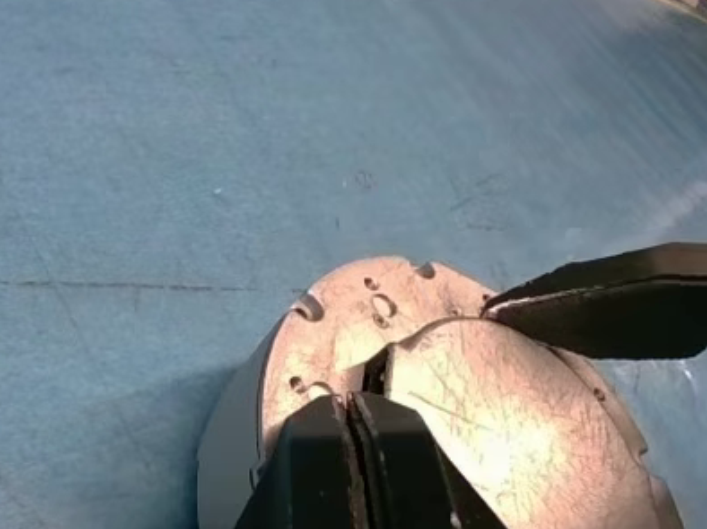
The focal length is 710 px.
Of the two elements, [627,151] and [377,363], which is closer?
[377,363]

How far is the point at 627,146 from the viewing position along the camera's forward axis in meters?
0.452

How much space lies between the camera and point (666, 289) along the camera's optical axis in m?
0.140

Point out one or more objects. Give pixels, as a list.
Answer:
- motor housing (226, 458)

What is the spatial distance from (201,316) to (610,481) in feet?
0.298

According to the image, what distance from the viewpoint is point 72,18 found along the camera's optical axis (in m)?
0.201

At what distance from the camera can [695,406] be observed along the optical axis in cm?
28.8

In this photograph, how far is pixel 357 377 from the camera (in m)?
0.115

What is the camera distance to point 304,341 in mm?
113

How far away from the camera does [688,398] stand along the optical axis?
0.287 metres

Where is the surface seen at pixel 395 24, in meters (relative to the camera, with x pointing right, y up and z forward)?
(0.019, 0.112, 0.343)

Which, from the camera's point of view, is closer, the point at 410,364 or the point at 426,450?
the point at 426,450

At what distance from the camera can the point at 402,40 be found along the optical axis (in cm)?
33.5

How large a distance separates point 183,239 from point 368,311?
0.218 ft

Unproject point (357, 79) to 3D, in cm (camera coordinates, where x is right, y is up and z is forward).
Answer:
(0.1, 7.2, 28.4)

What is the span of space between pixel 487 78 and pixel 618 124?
0.137 metres

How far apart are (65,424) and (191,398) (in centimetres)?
2.8

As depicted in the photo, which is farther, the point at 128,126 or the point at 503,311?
the point at 128,126
